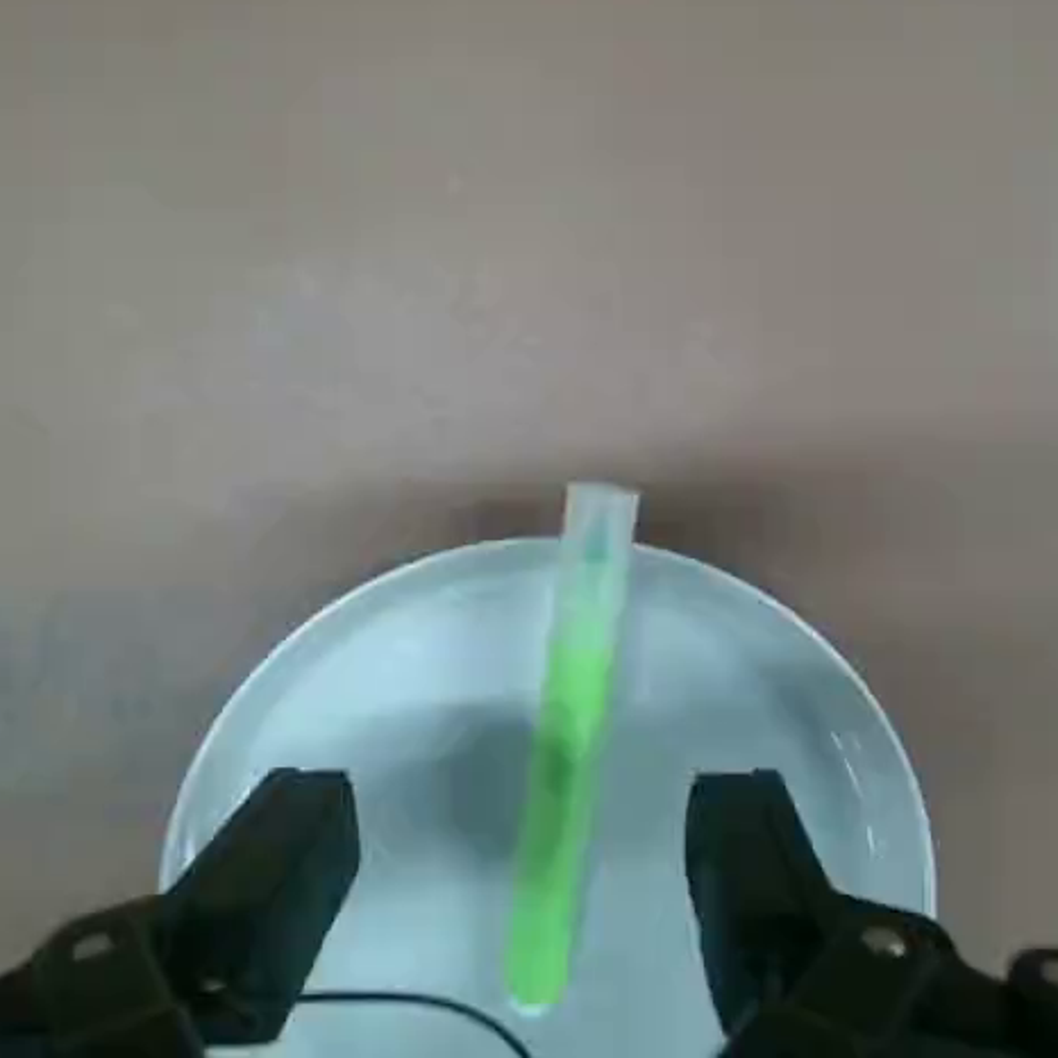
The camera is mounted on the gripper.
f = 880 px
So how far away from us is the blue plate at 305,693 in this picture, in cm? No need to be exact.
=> It's about 21 cm away.
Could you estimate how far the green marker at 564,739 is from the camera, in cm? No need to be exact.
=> That's 20 cm.
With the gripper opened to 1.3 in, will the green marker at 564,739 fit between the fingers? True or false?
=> true
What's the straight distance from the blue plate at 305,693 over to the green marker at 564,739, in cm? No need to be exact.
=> 6 cm or so.
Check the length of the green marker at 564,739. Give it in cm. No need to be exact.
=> around 13 cm
